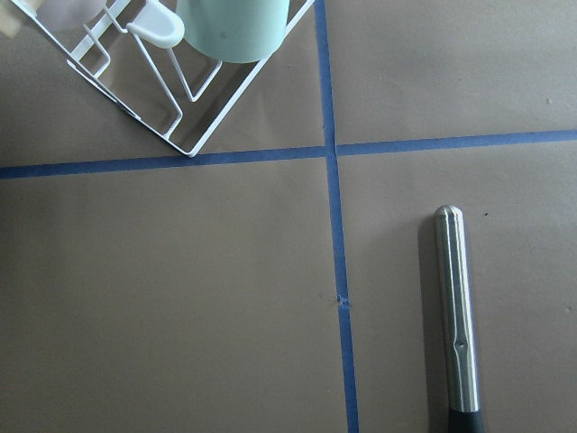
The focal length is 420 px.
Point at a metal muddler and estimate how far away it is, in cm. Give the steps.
Position in the image: (465, 419)
Edges: (444, 320), (472, 318)
Size in pixels = sqrt((472 - 444)^2 + (320 - 318)^2) = 28 px
Actual size: about 2.3 cm
Depth = focal length * actual size / size in pixels = 420 * 2.3 / 28 = 34.5 cm
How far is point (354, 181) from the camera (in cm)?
37.4
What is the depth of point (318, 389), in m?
0.36
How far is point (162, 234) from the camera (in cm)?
36.3
